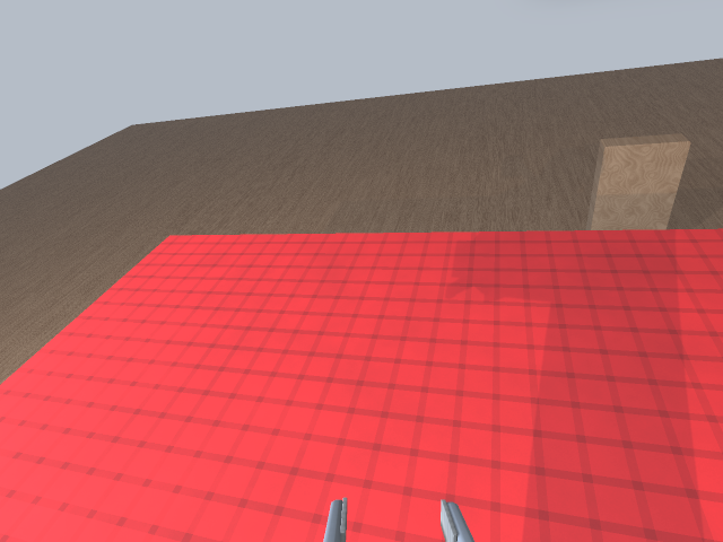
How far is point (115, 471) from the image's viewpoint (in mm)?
279

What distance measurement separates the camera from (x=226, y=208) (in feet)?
8.954

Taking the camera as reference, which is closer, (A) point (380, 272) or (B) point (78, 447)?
(B) point (78, 447)

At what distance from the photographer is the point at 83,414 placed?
0.326 meters

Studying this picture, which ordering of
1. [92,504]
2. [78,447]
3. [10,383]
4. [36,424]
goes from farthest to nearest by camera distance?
[10,383], [36,424], [78,447], [92,504]

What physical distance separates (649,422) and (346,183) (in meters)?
2.583

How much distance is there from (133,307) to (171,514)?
24.7 centimetres

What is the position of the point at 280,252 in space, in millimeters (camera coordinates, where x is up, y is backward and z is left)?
(21, -476, 92)

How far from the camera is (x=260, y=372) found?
1.085 feet

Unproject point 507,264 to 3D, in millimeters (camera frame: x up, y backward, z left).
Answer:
(6, -388, -135)

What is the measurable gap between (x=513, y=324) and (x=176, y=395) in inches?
10.53

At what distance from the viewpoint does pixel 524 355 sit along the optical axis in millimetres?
301

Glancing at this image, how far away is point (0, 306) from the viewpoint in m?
2.187

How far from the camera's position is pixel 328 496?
0.242 m

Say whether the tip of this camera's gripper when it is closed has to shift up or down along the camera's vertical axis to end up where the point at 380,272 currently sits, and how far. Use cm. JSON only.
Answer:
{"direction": "up", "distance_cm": 6.1}

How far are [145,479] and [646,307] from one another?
1.228 ft

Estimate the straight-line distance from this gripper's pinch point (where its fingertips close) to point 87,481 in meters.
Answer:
0.263

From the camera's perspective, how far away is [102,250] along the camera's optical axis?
253.4cm

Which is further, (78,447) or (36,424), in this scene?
(36,424)

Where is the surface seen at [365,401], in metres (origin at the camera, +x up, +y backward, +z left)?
(-0.091, -0.291, -0.003)

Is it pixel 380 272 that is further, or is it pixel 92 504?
pixel 380 272

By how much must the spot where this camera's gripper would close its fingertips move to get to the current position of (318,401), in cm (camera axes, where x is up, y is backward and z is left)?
(-3.0, -18.8, 3.9)

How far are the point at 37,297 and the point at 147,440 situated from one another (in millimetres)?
2452

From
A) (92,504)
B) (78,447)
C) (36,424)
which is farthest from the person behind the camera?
(36,424)

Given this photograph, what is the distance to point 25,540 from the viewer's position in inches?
9.89

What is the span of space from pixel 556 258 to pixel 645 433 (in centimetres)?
17.8
